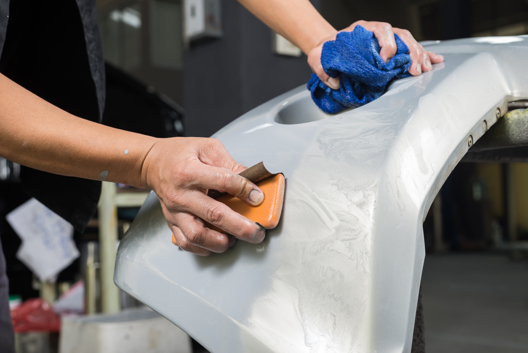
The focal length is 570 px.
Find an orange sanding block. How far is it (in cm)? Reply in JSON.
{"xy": [264, 208], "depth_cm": 54.9}
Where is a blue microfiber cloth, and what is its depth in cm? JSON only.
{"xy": [356, 70], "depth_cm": 64.4}
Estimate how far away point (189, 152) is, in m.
0.562
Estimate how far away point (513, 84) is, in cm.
60.6
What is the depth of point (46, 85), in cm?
85.4
